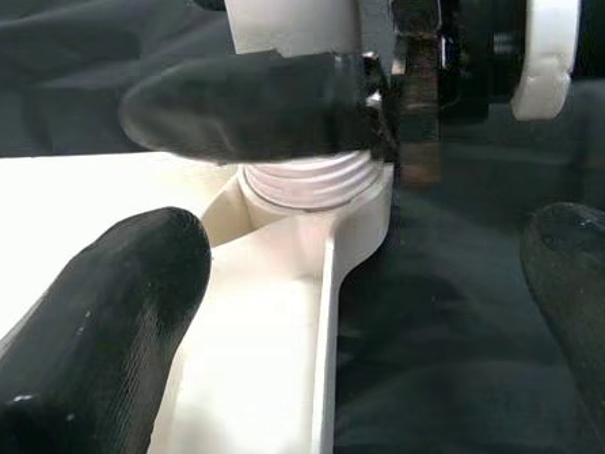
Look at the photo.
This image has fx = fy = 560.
From where the picture was taken, the threaded socket seen at 307,175 is about 7.9 inches away.
From the lens, the surface at 338,126 is about 4.8 inches away.
The estimated depth of the surface at 316,231 from the camera is 8.4 inches.
From where the picture was taken, the surface at 535,153 is about 10.9 inches away.
